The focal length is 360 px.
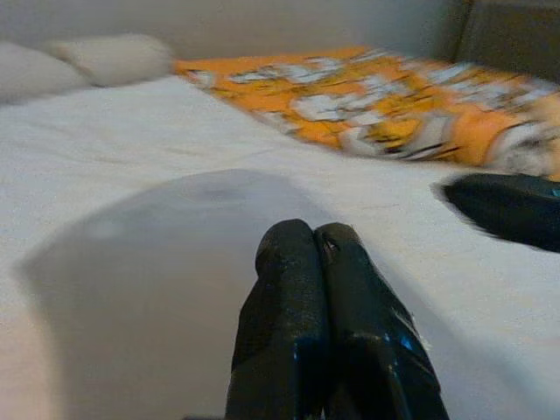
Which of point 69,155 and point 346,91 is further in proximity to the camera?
point 346,91

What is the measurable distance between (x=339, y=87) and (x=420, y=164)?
38.1 cm

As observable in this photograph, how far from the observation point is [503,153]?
574mm

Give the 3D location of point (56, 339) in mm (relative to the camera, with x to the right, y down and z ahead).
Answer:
(-197, 112, 307)

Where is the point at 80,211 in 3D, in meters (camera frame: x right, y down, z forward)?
(-0.267, 0.002, 0.464)

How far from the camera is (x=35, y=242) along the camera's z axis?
0.41 metres

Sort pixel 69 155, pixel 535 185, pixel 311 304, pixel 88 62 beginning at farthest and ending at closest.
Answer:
1. pixel 88 62
2. pixel 69 155
3. pixel 535 185
4. pixel 311 304

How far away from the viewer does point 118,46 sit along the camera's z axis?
912mm

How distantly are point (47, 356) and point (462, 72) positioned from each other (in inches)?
46.46

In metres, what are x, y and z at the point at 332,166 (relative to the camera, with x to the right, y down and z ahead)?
(0.081, -0.073, 0.597)

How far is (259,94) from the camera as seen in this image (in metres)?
0.86

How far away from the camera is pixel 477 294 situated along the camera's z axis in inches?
14.90

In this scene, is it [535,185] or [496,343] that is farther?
[496,343]

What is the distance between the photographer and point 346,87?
0.91m

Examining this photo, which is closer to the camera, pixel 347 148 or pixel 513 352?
pixel 513 352

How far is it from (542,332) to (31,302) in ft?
1.62

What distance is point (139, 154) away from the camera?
0.61 m

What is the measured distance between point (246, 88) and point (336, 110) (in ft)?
0.81

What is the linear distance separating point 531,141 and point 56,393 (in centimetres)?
68.9

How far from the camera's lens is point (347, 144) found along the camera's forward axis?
622 mm

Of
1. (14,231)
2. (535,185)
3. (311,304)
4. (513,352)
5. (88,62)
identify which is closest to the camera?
(311,304)

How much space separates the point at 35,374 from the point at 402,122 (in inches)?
24.69

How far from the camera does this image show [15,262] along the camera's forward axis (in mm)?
381
